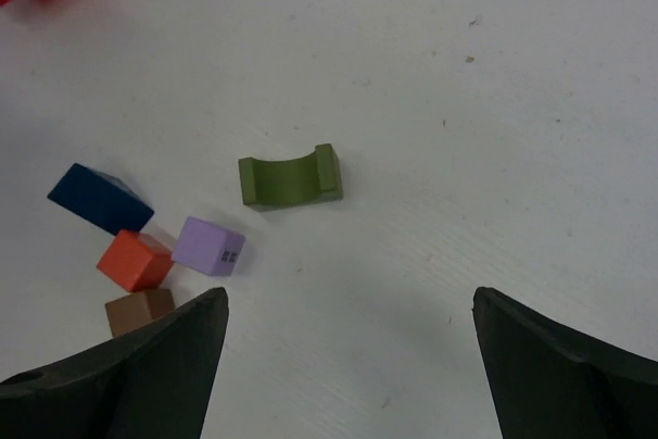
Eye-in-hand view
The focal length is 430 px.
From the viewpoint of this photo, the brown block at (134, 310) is 258 mm away.
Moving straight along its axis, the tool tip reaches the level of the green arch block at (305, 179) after 121 mm.
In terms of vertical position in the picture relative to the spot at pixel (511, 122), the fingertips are further down.
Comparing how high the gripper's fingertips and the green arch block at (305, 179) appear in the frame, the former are lower.
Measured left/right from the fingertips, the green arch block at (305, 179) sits 31 mm to the left.
